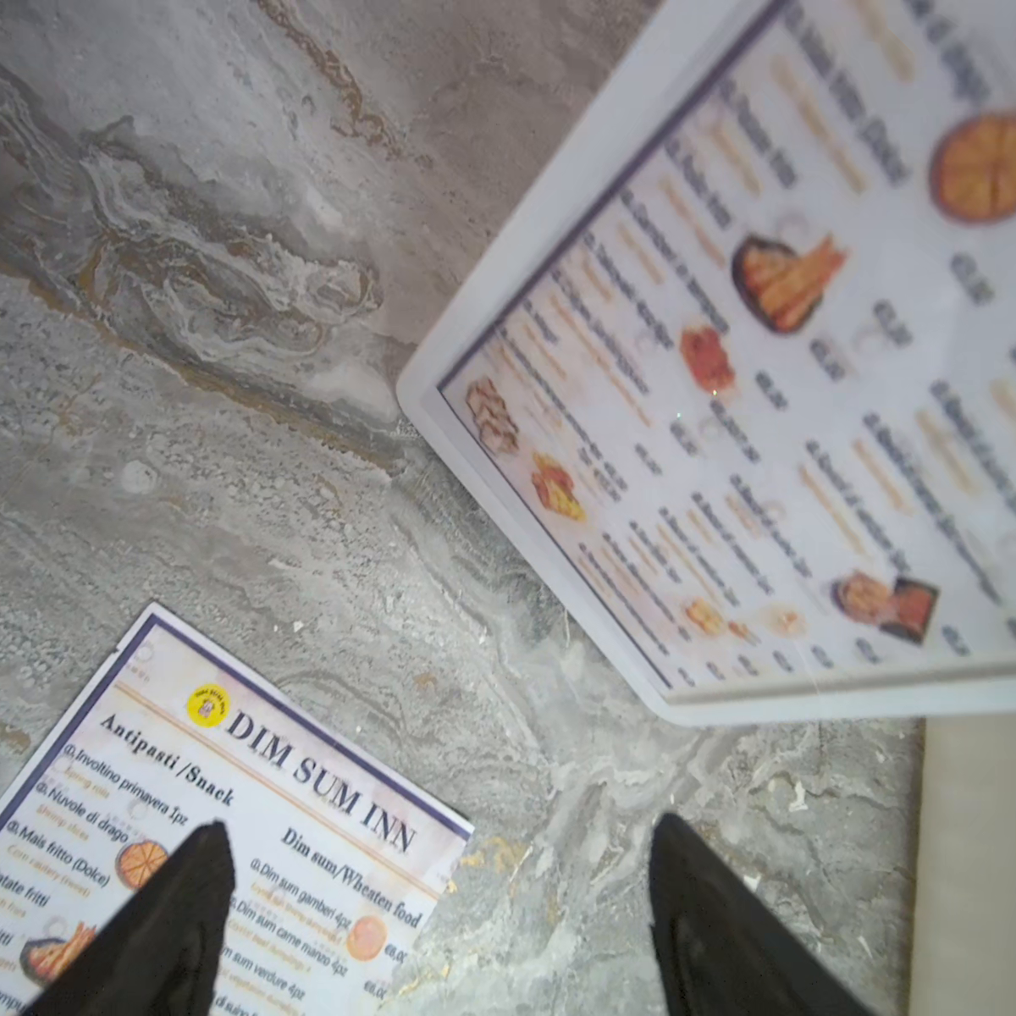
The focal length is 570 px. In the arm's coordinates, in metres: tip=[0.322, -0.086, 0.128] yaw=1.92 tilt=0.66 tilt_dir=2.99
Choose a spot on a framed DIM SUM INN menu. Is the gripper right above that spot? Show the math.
Framed DIM SUM INN menu: pixel (834, 378)
Where the gripper would land: (327, 705)
Offset right in the image ≈ 0.086 m
Offset up in the image ≈ 0.081 m
Image right, in the arm's axes = (cos(yaw), sin(yaw)) = (cos(1.92), sin(1.92)) = (-0.342, 0.940)
Image up, in the arm's axes = (-sin(yaw), cos(yaw)) = (-0.940, -0.342)
Move = offset right · image right + offset up · image up = 0.086 · (-0.342, 0.940) + 0.081 · (-0.940, -0.342) = (-0.106, 0.053) m
Target = tip + move = (0.322, -0.086) + (-0.106, 0.053) = (0.216, -0.033) m
Length of the move = √((-0.106)² + 0.053²) = 0.119 m
Lined up (within 0.02 m)? 0.119 ≥ 0.02, so no
